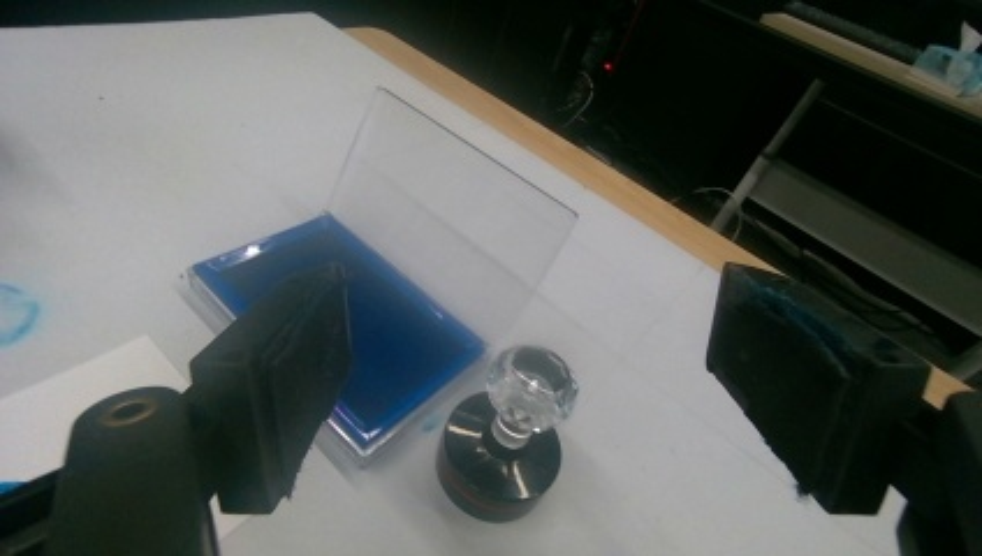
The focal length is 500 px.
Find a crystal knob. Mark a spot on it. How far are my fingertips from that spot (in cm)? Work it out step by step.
Where the fingertips would meet: at (529, 316), depth ≈ 11.2 cm
Crystal knob: at (533, 388), depth ≈ 18.1 cm
Forward = object depth - fingertip depth = 18.1 - 11.2 = 6.9 cm
Right of the fingertips ≈ 0.7 cm
Down from the fingertips ≈ 3.1 cm
Distance = sqrt(forward^2 + right^2 + down^2) = sqrt(6.9^2 + 0.7^2 + 3.1^2) = 7.6 cm
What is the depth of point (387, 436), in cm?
21.5
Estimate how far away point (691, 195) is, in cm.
175.7
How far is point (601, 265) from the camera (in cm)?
36.7
